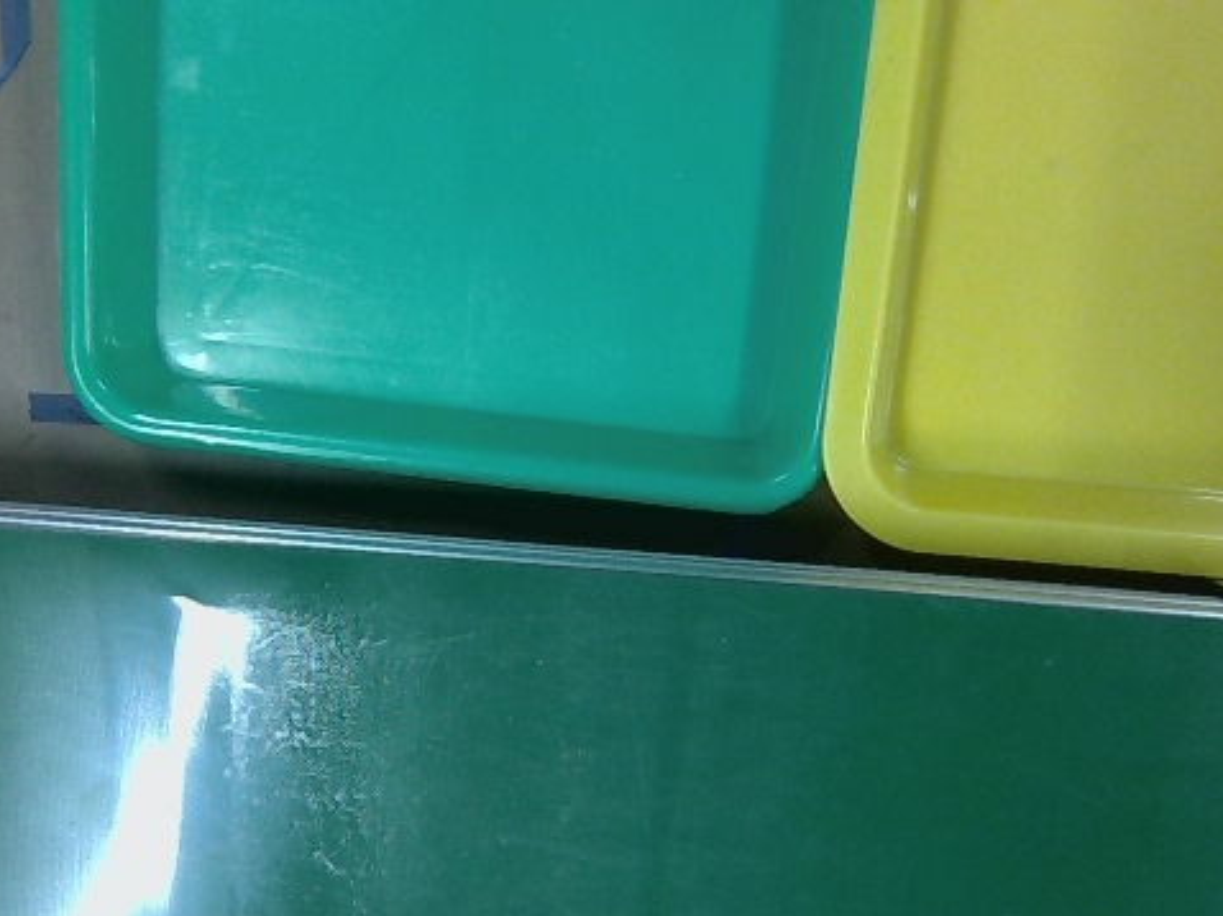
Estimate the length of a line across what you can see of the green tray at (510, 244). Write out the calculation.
Physical size ~ 24.4 cm
Edges: (65, 255), (840, 255)
Size in pixels = 840 - 65 = 775 px
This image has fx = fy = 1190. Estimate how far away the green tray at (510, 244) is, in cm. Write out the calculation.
Distance = focal length * physical size / size in pixels = 1190 * 24.4 / 775 = 37.5 cm
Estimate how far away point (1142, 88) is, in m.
0.371
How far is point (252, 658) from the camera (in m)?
0.359
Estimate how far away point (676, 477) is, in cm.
38.7
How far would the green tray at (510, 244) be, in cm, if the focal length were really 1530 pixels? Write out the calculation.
Distance = focal length * physical size / size in pixels = 1530 * 24.4 / 775 = 48.2 cm
